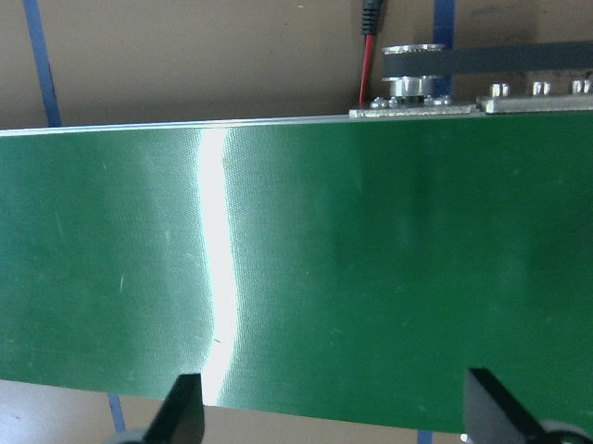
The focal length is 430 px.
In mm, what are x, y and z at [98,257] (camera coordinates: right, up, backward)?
(-104, -20, -219)

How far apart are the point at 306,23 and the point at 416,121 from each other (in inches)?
4.02

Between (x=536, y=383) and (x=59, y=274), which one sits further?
(x=59, y=274)

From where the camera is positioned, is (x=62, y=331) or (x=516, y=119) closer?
(x=516, y=119)

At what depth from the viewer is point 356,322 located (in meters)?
0.198

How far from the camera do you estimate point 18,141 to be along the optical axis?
20.8cm

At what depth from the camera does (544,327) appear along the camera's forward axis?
181 mm

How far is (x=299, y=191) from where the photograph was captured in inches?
7.28

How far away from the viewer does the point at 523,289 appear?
17.8cm

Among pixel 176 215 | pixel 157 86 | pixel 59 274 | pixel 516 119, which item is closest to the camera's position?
pixel 516 119

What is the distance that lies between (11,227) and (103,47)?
11.7 centimetres

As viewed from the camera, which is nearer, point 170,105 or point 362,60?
point 362,60

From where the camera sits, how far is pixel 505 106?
0.513 ft

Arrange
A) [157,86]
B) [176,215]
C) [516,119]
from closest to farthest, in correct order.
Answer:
[516,119] < [176,215] < [157,86]

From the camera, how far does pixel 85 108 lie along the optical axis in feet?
0.893

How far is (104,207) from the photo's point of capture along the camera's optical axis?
0.209m

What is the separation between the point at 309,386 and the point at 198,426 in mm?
85

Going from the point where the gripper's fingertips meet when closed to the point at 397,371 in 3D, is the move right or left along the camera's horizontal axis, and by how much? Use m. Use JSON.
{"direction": "right", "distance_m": 0.034}

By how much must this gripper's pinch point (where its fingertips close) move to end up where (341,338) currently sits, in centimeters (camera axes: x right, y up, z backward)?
(0.8, 0.4, -4.2)

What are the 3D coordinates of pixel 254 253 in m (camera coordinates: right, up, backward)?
(-0.022, -0.016, -0.199)

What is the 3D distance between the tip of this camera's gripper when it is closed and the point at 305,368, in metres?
0.054

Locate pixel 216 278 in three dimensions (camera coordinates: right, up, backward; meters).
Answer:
(-0.042, -0.029, -0.208)

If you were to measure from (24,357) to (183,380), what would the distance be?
17.2cm

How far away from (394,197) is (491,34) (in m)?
0.106

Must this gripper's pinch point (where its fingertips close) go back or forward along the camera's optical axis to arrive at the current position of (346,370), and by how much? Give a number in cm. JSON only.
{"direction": "forward", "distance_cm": 4.7}

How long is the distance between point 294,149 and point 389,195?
44mm

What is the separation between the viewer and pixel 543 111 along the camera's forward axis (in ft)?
0.507
